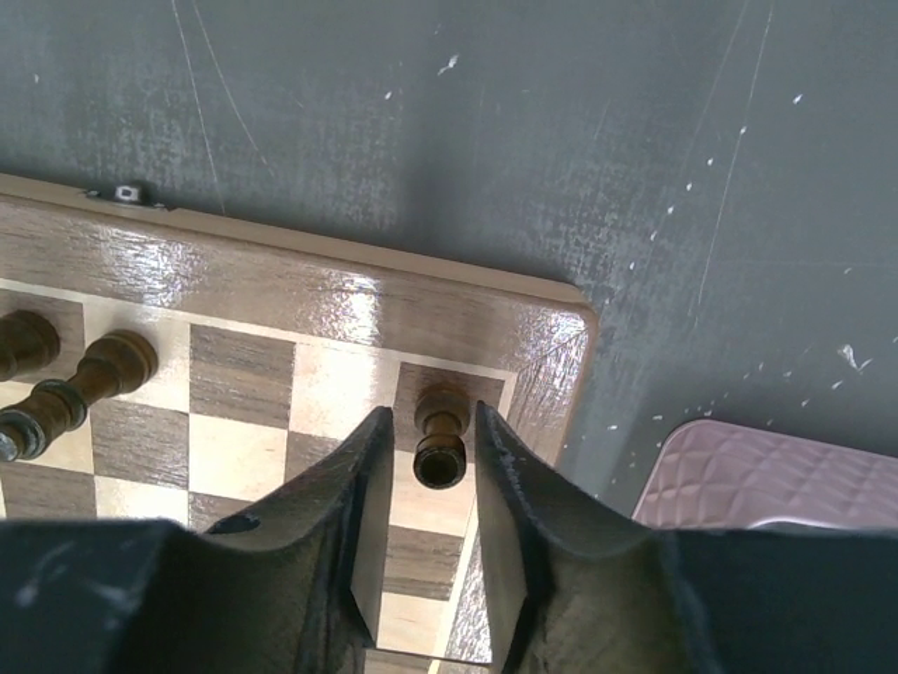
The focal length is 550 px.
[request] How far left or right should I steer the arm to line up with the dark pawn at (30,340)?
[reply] 11.2 cm left
